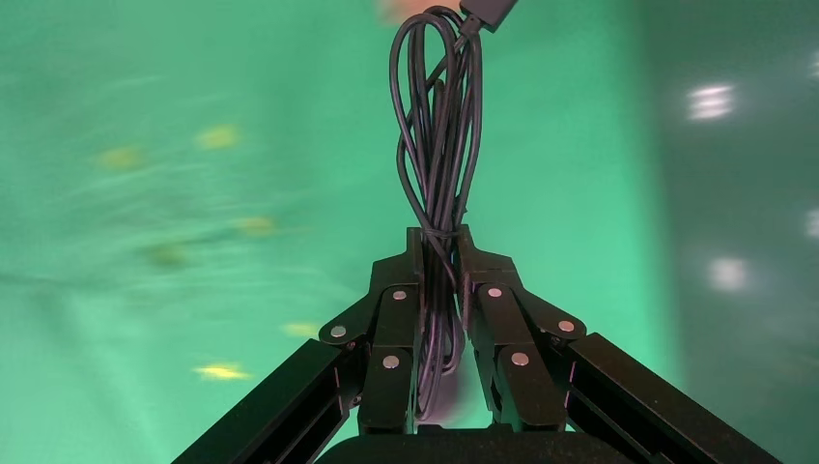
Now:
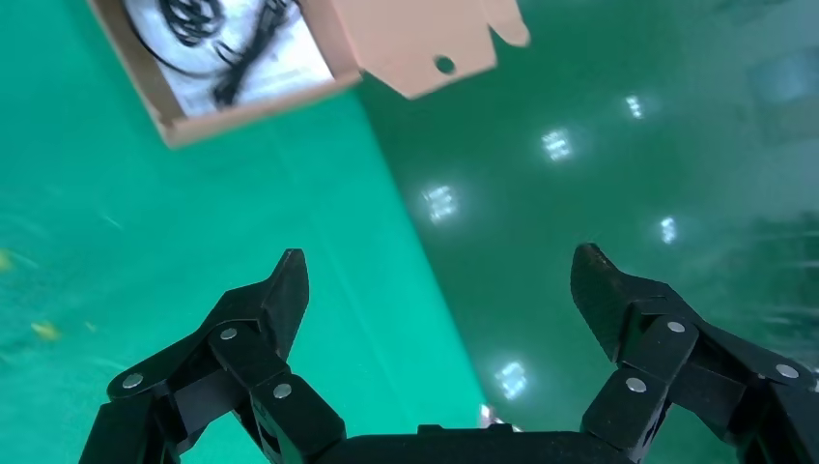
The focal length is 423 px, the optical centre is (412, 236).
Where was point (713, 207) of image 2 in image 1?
out of view
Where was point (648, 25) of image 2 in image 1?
out of view
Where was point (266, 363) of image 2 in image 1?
on the gripper
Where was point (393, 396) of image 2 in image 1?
hidden
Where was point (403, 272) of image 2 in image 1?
[642, 237]
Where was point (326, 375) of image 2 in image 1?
hidden
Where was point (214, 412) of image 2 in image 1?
on the gripper
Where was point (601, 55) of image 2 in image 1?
out of view
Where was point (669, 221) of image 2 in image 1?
out of view
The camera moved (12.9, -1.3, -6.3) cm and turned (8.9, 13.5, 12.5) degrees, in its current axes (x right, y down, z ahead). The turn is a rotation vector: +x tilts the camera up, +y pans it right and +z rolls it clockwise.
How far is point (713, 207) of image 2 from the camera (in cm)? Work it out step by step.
In image 1: out of view, so can't triangulate
Estimated depth ≈ 81.7 cm
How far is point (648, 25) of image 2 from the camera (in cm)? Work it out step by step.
In image 1: out of view, so can't triangulate
Estimated depth ≈ 76.4 cm
